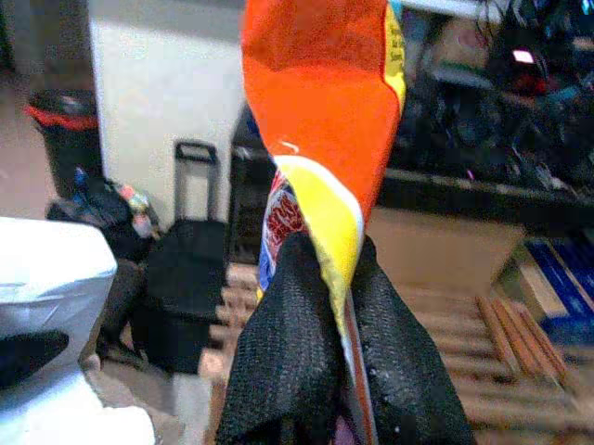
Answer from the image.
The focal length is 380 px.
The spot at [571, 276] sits 85.5 centimetres from the camera.
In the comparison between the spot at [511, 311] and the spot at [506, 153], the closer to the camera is the spot at [511, 311].
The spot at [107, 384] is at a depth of 28.9 centimetres.
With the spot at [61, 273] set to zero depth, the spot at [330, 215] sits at -20.0 centimetres.
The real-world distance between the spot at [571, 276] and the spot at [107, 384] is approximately 96.4 centimetres.
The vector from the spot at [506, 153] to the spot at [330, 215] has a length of 90.6 centimetres.
